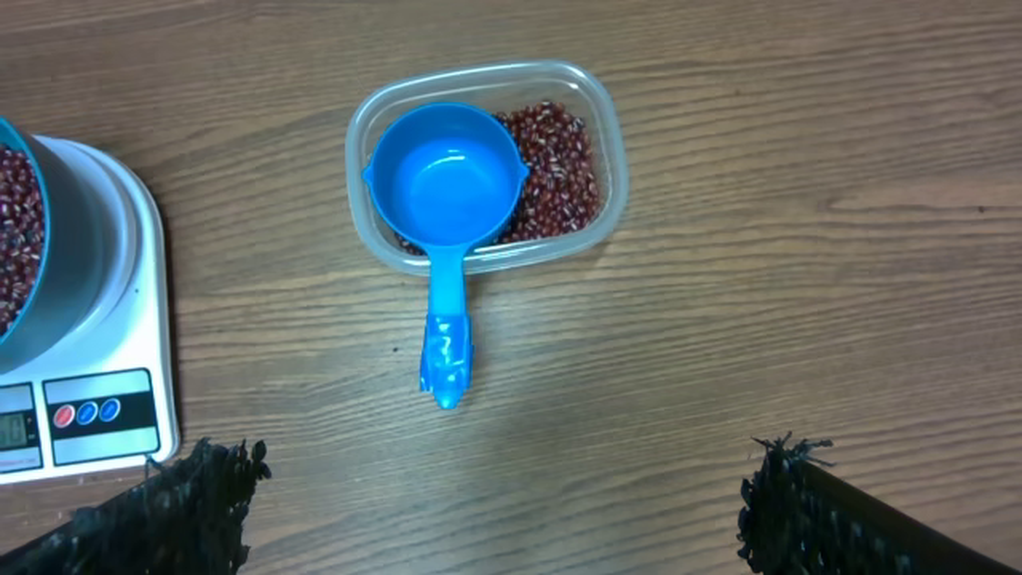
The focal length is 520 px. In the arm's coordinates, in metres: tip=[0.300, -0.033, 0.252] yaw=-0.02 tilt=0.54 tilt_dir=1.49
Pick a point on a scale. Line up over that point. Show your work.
Scale: pixel (87, 398)
Spot straight below the gripper: (492, 378)
Offset right in the picture ≈ -0.261 m
Offset up in the picture ≈ -0.014 m
Picture right, in the arm's axes = (cos(yaw), sin(yaw)) = (cos(-0.02), sin(-0.02)) = (1.000, -0.020)
Picture up, in the arm's axes = (-sin(yaw), cos(yaw)) = (0.020, 1.000)
Move = offset right × picture right + offset up × picture up = -0.261 × (1.000, -0.020) + (-0.014) × (0.020, 1.000) = (-0.261, -0.009) m
Goal = tip + move = (0.300, -0.033) + (-0.261, -0.009) = (0.039, -0.042) m
Distance to move = √((-0.261)² + (-0.009)²) = 0.261 m
Lined up before the move (within 0.02 m)? 0.261 ≥ 0.02, so no
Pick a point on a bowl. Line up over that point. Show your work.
Bowl: pixel (508, 87)
Spot straight below the gripper: (492, 378)
Offset right in the picture ≈ 0.006 m
Offset up in the picture ≈ 0.178 m
Picture right, in the arm's axes = (cos(yaw), sin(yaw)) = (cos(-0.02), sin(-0.02)) = (1.000, -0.020)
Picture up, in the arm's axes = (-sin(yaw), cos(yaw)) = (0.020, 1.000)
Move = offset right × picture right + offset up × picture up = 0.006 × (1.000, -0.020) + 0.178 × (0.020, 1.000) = (0.010, 0.178) m
Goal = tip + move = (0.300, -0.033) + (0.010, 0.178) = (0.310, 0.145) m
Distance to move = √(0.010² + 0.178²) = 0.178 m
Lined up before the move (within 0.02 m)? 0.178 ≥ 0.02, so no
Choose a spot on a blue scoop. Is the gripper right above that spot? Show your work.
Blue scoop: pixel (444, 174)
Spot straight below the gripper: (492, 378)
Offset right in the picture ≈ -0.033 m
Offset up in the picture ≈ 0.132 m
Picture right, in the arm's axes = (cos(yaw), sin(yaw)) = (cos(-0.02), sin(-0.02)) = (1.000, -0.020)
Picture up, in the arm's axes = (-sin(yaw), cos(yaw)) = (0.020, 1.000)
Move = offset right × picture right + offset up × picture up = -0.033 × (1.000, -0.020) + 0.132 × (0.020, 1.000) = (-0.030, 0.133) m
Goal = tip + move = (0.300, -0.033) + (-0.030, 0.133) = (0.270, 0.100) m
Distance to move = √((-0.030)² + 0.133²) = 0.136 m
Lined up (within 0.02 m)? 0.136 ≥ 0.02, so no
